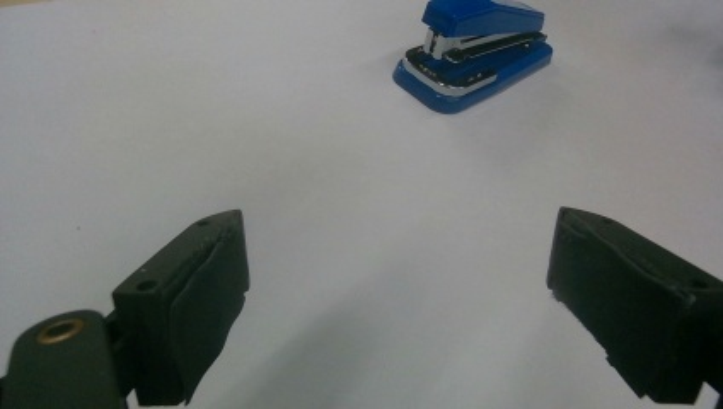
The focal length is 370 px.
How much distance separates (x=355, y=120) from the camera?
22.7 centimetres

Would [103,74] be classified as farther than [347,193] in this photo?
Yes

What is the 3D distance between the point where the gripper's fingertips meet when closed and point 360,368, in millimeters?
59

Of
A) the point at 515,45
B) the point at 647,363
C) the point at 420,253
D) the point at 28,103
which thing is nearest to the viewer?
the point at 647,363

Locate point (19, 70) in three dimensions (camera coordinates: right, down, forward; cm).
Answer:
(-20.7, -8.1, 22.3)

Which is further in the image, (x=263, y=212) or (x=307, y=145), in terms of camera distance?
(x=307, y=145)

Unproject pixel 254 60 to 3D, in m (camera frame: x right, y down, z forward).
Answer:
(-0.074, -0.100, 0.256)

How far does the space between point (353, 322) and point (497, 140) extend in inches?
5.80

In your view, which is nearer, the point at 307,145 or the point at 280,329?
the point at 280,329

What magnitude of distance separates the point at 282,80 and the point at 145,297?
0.208m

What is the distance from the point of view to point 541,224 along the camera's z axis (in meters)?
0.190

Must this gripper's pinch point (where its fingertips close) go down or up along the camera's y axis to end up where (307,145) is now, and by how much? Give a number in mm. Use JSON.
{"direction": "up", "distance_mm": 41}

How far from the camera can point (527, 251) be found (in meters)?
0.178

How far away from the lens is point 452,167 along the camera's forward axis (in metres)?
0.209

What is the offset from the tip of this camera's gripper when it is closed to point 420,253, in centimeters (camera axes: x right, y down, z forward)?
(1.7, 1.5, 5.8)

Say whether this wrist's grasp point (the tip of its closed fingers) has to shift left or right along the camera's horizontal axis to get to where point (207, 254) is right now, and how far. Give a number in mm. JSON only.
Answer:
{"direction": "left", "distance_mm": 41}

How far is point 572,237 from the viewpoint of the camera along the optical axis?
0.275 feet

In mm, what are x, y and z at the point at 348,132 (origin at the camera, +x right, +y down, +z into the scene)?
(-8, -43, 220)

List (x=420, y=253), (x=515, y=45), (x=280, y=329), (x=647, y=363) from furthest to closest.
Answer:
(x=515, y=45) > (x=420, y=253) > (x=280, y=329) > (x=647, y=363)

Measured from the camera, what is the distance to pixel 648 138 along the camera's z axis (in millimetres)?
247

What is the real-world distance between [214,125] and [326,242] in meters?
0.101

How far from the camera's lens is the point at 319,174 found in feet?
0.642

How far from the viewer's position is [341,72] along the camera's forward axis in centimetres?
25.8

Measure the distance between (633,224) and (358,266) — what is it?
0.151 metres

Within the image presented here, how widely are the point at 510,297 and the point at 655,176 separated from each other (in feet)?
0.465

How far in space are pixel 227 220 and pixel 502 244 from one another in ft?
0.448

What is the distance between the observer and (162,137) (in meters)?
0.200
